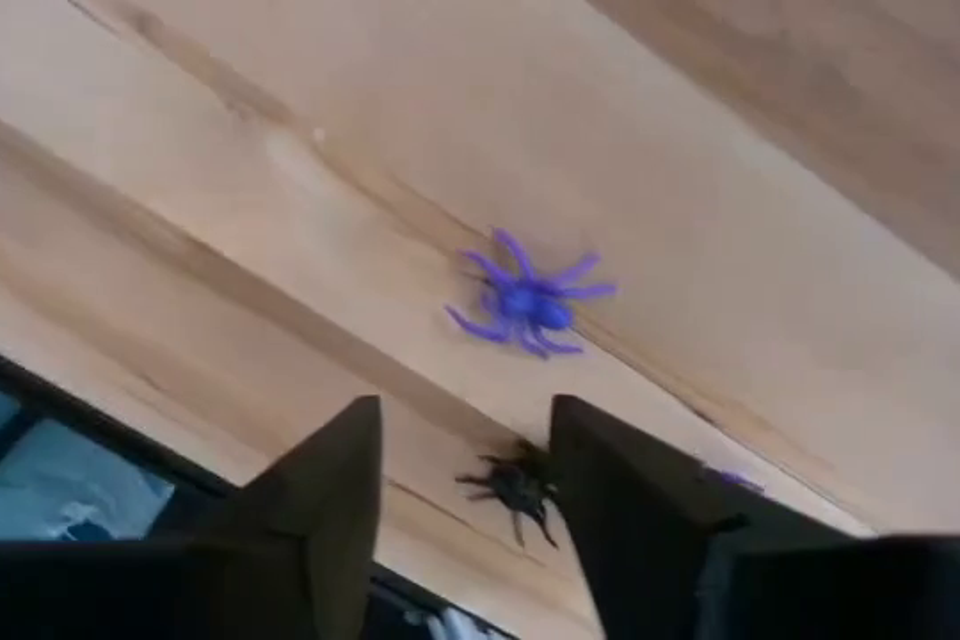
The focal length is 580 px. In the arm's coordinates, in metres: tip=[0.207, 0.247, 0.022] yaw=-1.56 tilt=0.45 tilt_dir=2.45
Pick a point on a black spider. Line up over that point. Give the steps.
Black spider: pixel (512, 488)
Spot straight below the gripper: (504, 327)
Offset right in the picture ≈ 0.007 m
Offset up in the picture ≈ -0.057 m
Picture right, in the arm's axes = (cos(yaw), sin(yaw)) = (cos(-1.56), sin(-1.56)) = (0.011, -1.000)
Picture up, in the arm's axes = (-sin(yaw), cos(yaw)) = (1.000, 0.011)
Move = offset right * picture right + offset up * picture up = 0.007 * (0.011, -1.000) + (-0.057) * (1.000, 0.011) = (-0.057, -0.008) m
Goal = tip + move = (0.207, 0.247) + (-0.057, -0.008) = (0.150, 0.239) m
Length of the move = sqrt((-0.057)^2 + (-0.008)^2) = 0.058 m
Lined up before moving (within 0.02 m)? 0.058 >= 0.02, so no
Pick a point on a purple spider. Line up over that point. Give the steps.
Purple spider: pixel (530, 304)
Spot straight below the gripper: (504, 327)
Offset right in the picture ≈ 0.004 m
Offset up in the picture ≈ 0.007 m
Picture right, in the arm's axes = (cos(yaw), sin(yaw)) = (cos(-1.56), sin(-1.56)) = (0.011, -1.000)
Picture up, in the arm's axes = (-sin(yaw), cos(yaw)) = (1.000, 0.011)
Move = offset right * picture right + offset up * picture up = 0.004 * (0.011, -1.000) + 0.007 * (1.000, 0.011) = (0.007, -0.004) m
Goal = tip + move = (0.207, 0.247) + (0.007, -0.004) = (0.214, 0.243) m
Length of the move = sqrt(0.007^2 + (-0.004)^2) = 0.008 m
Lined up before moving (within 0.02 m)? 0.008 < 0.02, so yes
